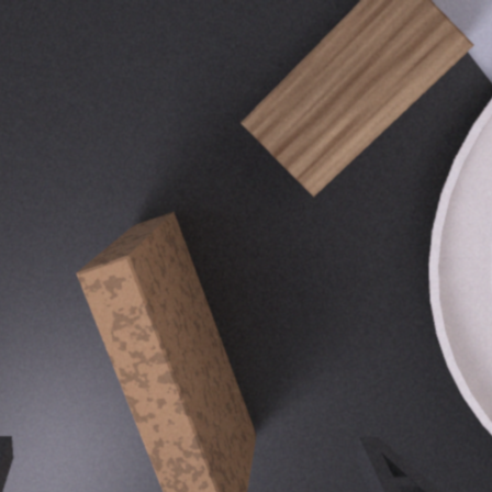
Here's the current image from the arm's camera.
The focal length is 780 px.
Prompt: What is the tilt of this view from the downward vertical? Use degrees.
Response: 13

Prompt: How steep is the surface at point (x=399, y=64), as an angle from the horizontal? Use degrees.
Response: 0

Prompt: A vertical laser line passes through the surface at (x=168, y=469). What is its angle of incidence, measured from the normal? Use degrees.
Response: 0

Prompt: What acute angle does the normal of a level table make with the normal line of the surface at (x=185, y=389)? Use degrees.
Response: 89

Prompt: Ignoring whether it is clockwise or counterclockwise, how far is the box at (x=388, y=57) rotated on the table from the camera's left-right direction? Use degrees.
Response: 45

